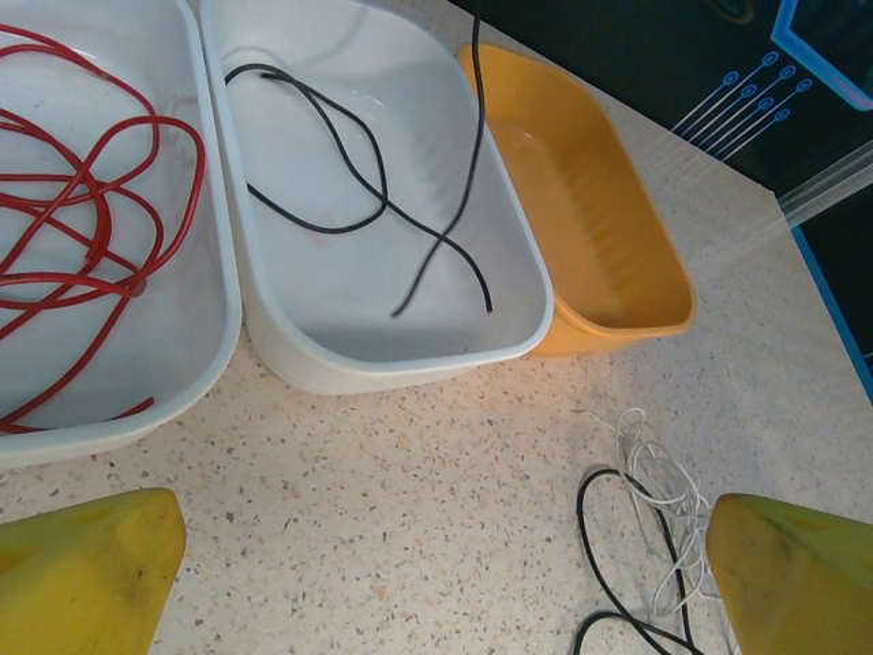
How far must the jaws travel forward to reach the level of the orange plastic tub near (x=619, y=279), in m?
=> 0.339 metres
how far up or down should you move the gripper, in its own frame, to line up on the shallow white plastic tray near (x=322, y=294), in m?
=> down by 0.045 metres
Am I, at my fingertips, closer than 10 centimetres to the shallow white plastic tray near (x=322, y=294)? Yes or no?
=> no
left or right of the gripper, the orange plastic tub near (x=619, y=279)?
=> right
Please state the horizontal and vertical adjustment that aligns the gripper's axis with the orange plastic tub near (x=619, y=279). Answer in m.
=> right by 0.143 metres / down by 0.090 metres
